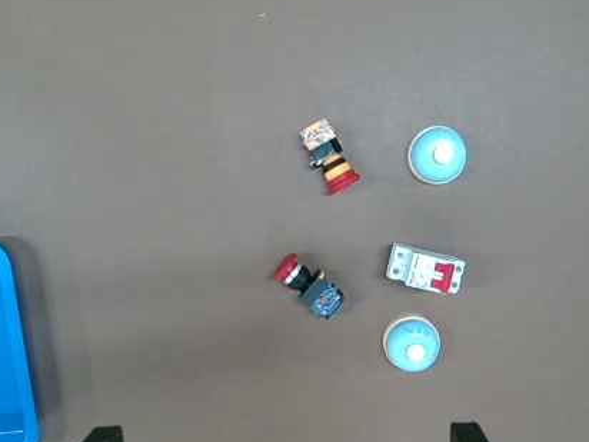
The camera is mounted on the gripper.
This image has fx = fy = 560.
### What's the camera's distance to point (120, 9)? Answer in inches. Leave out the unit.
24.9

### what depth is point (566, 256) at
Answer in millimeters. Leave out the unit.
616

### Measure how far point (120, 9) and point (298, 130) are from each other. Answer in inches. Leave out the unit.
9.5

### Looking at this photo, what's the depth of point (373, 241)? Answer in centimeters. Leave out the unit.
63.2

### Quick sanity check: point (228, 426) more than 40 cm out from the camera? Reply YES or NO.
YES

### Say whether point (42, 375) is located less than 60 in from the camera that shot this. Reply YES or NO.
YES

